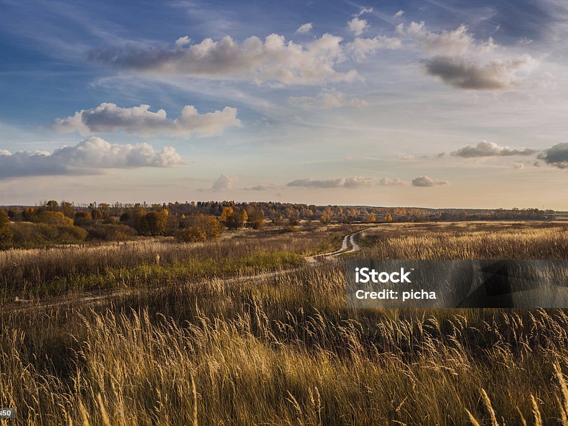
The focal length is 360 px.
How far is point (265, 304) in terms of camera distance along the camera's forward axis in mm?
9498

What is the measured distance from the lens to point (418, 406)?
12.2 ft

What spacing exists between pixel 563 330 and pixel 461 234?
1353 inches

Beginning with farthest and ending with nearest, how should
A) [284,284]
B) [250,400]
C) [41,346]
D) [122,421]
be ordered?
[284,284]
[41,346]
[250,400]
[122,421]

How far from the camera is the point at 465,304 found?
8.66m

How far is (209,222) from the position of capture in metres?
48.9

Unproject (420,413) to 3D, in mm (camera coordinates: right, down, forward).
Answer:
(1380, 2027, 3670)

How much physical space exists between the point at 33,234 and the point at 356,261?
43.8 metres

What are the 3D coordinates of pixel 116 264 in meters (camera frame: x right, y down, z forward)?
(-8.40, 2.57, 18.16)

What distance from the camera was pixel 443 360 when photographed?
5278 mm

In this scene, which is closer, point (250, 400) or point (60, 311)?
point (250, 400)

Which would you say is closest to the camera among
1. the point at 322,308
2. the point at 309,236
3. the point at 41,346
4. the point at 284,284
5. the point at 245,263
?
the point at 41,346

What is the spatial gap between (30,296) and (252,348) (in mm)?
11333

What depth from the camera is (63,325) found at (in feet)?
26.5

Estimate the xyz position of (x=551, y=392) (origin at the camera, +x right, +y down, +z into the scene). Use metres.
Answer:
(2.97, 2.00, 4.03)

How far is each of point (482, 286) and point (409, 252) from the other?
8.39m

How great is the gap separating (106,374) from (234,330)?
2292 mm

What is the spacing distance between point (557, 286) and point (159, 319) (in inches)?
402

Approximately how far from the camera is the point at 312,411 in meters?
3.51

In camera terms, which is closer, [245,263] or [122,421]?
[122,421]

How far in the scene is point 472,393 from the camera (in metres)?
4.13

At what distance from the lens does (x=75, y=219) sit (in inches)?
2658

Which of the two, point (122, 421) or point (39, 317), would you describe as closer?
point (122, 421)
